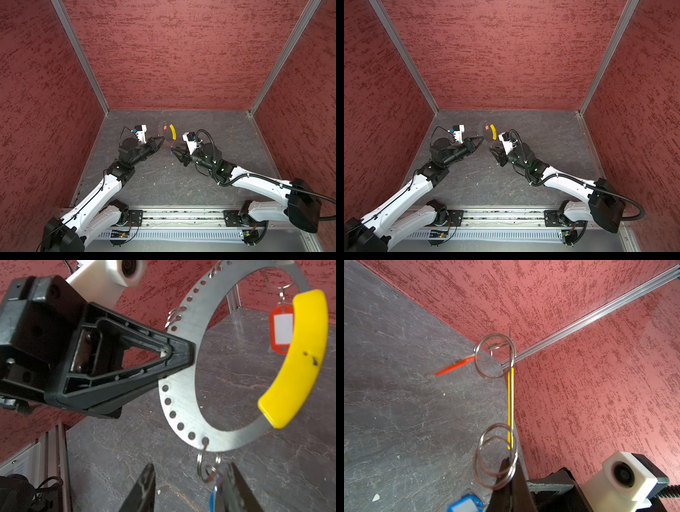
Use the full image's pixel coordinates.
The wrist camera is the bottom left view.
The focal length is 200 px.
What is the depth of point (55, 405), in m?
0.12
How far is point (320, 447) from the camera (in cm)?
31.8
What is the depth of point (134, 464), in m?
0.41
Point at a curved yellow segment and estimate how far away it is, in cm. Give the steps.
Location: (302, 355)
Edges: (274, 427), (321, 291)
Span in pixels = √((321 − 274)² + (427 − 291)²) = 144 px
Real span ≈ 8.2 cm
Depth = focal length × real span / span in pixels = 200 × 8.2 / 144 = 11.4 cm
